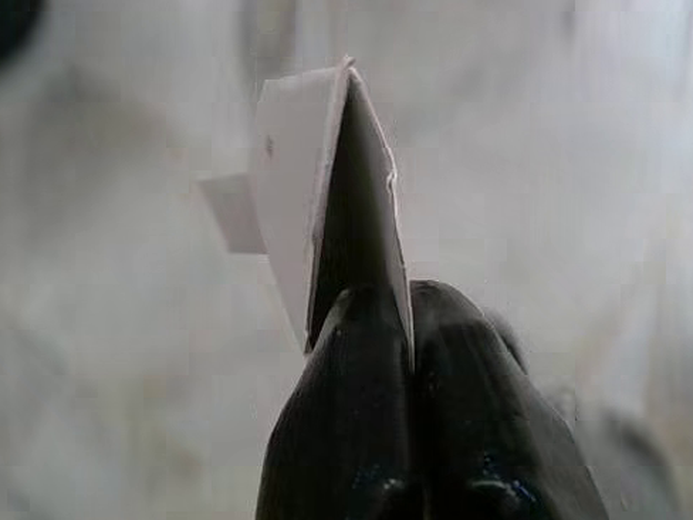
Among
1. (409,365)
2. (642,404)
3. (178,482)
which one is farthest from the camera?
(178,482)

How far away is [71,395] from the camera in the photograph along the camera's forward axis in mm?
813

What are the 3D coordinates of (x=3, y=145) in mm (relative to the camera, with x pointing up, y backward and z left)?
(172, -875, 519)

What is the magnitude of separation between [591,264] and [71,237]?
0.699m

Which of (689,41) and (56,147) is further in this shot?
(56,147)

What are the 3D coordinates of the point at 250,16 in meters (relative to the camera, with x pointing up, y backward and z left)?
(0.335, -0.798, 0.133)

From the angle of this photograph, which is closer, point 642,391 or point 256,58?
point 642,391

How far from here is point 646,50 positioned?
65.2 centimetres

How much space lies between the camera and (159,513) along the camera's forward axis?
78.1 centimetres

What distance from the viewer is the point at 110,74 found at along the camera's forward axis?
85.2 cm

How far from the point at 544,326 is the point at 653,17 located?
14.71 inches

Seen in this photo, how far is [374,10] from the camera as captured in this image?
741mm

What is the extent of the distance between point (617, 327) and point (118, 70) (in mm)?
755

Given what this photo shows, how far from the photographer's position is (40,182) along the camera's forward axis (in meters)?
0.856

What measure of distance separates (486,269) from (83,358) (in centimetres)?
56.7

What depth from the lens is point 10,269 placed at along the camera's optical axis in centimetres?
85.0

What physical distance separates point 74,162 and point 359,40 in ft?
1.482

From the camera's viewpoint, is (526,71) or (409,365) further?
(526,71)

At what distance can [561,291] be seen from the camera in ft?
2.114

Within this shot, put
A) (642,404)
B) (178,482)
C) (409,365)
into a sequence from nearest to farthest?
(409,365), (642,404), (178,482)

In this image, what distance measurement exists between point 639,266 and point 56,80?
84.1 cm

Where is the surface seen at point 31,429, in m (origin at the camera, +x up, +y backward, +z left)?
(-0.242, -0.820, 0.447)

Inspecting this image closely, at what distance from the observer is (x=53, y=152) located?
858mm
